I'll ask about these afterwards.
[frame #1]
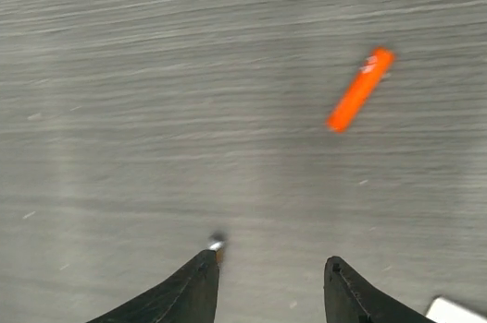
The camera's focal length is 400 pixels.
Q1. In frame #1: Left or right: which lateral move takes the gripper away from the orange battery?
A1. left

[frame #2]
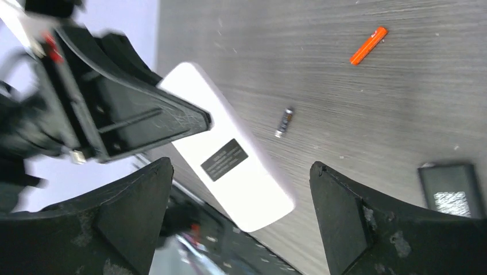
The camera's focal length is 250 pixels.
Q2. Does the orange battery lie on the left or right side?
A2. right

